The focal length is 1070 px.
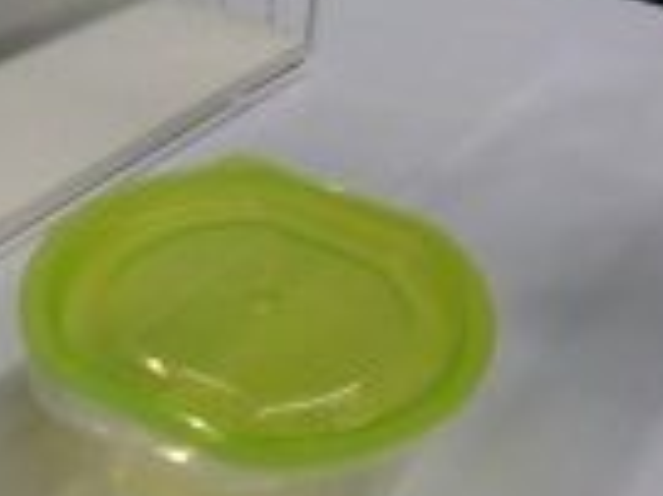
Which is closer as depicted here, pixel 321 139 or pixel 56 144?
pixel 56 144

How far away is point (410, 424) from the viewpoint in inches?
8.41

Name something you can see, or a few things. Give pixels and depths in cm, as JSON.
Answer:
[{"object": "tub", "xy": [262, 356], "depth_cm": 23.9}]

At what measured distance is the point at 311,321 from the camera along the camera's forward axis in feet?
0.820

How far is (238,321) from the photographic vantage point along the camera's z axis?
24.7cm

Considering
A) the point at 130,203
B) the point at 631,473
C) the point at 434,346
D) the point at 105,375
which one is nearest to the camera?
the point at 105,375

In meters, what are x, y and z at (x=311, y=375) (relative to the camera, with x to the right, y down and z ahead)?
(-0.005, 0.028, 0.234)

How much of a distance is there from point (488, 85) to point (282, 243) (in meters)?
0.248

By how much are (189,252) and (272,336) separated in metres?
0.034

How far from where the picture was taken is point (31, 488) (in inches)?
10.35

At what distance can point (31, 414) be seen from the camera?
285mm

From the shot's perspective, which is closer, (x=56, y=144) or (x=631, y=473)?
(x=631, y=473)

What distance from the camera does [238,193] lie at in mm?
277

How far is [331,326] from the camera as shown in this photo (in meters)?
0.248

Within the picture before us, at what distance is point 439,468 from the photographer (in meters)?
0.290

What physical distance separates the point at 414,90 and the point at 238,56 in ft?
0.265

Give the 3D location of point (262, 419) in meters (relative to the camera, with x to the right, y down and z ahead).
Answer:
(-0.015, 0.036, 0.219)

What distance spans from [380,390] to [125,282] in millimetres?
66
